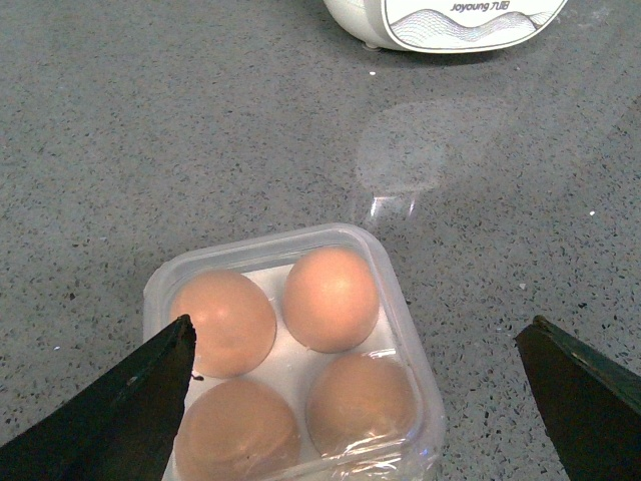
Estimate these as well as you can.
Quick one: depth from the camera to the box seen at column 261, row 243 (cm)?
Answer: 15.4 cm or so.
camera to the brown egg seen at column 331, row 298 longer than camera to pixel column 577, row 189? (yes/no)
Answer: No.
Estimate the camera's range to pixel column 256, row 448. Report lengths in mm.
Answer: About 121 mm from the camera.
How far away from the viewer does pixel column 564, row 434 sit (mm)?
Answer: Looks like 85 mm.
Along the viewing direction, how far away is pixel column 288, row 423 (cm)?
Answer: Roughly 13.2 cm.
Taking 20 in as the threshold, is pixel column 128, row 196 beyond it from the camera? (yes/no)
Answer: No.
